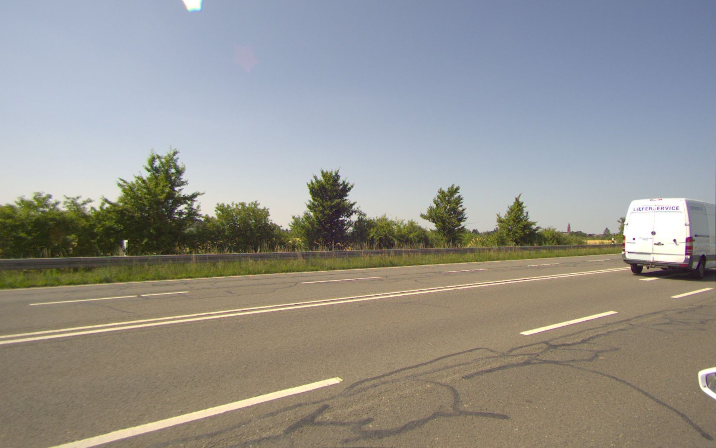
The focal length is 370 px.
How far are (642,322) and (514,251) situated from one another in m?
18.9

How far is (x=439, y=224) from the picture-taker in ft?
93.2

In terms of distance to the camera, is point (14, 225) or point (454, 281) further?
point (14, 225)

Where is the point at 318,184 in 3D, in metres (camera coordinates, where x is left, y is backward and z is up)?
(2.57, -22.43, 2.47)

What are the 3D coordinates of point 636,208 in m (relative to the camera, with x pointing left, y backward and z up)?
(-9.23, -12.30, 0.57)

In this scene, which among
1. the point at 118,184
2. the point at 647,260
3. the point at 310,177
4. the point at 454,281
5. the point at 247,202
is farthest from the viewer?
the point at 310,177

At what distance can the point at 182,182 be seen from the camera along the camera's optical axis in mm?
18811

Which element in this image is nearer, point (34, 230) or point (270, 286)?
point (270, 286)

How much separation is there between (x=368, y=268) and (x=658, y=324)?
33.1 feet

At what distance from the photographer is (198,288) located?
9.25 m

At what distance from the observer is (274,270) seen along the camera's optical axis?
14.3 m

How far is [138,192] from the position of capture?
16.5m

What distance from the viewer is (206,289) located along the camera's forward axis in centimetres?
915

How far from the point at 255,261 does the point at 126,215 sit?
7035mm

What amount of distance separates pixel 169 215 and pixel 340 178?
9.73m

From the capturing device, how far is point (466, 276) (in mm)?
11509

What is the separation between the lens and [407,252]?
1923cm

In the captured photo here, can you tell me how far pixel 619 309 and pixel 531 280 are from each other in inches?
139

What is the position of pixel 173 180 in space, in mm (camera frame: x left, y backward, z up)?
(9307, -18272, 2227)

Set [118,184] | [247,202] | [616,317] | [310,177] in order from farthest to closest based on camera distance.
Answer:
[310,177], [247,202], [118,184], [616,317]

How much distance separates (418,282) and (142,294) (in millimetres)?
6770

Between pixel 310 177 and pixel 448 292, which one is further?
pixel 310 177

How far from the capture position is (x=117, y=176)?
16.6m
